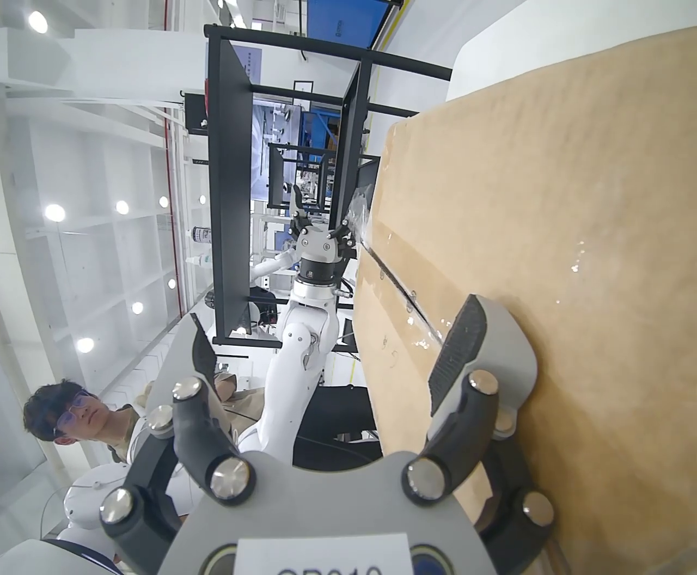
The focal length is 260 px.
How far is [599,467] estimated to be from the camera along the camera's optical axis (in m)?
0.07

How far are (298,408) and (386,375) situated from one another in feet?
0.93

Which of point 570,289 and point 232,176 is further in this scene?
point 232,176

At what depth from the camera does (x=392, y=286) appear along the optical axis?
21.6cm

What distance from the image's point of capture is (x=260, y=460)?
6.0 cm

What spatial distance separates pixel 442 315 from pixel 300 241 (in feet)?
1.08

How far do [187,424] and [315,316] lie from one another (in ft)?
1.23

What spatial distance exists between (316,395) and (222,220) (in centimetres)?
58.9

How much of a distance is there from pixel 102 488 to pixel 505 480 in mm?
593

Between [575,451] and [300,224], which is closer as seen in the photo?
[575,451]

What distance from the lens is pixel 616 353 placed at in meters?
0.07

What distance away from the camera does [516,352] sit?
8.0cm

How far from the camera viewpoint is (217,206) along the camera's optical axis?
2.072ft

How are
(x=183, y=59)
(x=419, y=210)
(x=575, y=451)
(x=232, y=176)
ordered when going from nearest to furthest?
(x=575, y=451) → (x=419, y=210) → (x=232, y=176) → (x=183, y=59)

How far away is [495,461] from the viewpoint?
7.7 centimetres

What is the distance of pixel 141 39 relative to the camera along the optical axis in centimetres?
234.6

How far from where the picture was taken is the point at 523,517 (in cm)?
6.2

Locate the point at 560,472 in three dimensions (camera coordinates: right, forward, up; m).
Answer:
(0.063, 0.074, -0.053)

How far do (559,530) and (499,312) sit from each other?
6.4cm

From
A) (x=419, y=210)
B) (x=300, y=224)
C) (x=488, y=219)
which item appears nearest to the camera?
(x=488, y=219)

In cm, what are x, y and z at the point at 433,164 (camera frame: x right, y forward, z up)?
(5.4, 15.8, 7.6)

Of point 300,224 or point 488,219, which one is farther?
point 300,224

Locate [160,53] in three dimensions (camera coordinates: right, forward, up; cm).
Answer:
(-188.6, 242.7, 242.2)
